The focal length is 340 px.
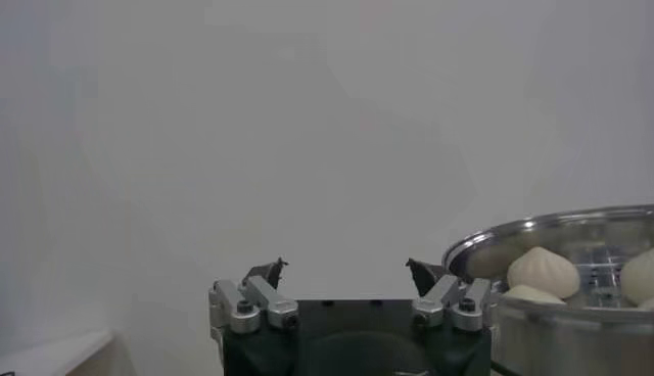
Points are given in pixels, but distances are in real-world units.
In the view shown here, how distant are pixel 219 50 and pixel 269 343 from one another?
0.583 meters

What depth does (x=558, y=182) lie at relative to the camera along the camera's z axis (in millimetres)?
638

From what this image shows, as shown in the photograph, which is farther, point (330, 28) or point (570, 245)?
point (330, 28)

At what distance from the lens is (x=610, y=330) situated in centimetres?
22.2

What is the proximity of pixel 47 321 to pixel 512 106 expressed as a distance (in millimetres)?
986

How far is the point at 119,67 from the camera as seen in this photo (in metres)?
0.603

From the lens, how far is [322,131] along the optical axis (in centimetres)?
62.2

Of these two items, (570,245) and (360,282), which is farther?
(360,282)

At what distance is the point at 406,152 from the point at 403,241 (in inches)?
6.73

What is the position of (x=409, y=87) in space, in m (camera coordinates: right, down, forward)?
(0.147, -0.186, 0.612)

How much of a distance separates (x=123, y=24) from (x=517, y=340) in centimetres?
73.9

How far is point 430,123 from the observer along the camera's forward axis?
0.621 metres

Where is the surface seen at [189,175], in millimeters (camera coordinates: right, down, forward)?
(-261, -27, 629)

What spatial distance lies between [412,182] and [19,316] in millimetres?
807

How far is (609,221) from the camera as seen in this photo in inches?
16.03

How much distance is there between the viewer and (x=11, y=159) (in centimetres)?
61.7

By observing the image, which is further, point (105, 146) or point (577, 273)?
point (105, 146)

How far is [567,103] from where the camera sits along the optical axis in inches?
24.31

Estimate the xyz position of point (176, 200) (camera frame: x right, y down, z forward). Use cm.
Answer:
(-28.8, 2.1, 63.4)

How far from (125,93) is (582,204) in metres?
0.887

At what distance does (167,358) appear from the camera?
675mm
